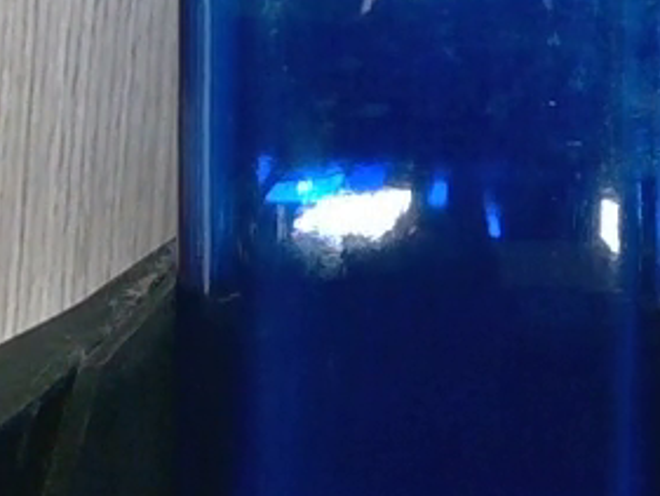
Question: camera to the surface at (x=95, y=177) longer than camera to the surface at (x=400, y=240)? True or false?
Answer: true

Question: what depth is the surface at (x=647, y=476) at
Use m. Leave out the unit.
Answer: 0.113

Question: Tell me the distance from the viewpoint to the surface at (x=95, y=384). Use m. Leave out the unit.
Answer: 0.100

Question: Find the depth of the surface at (x=405, y=259). Use m. Leave out the unit.
Answer: 0.111

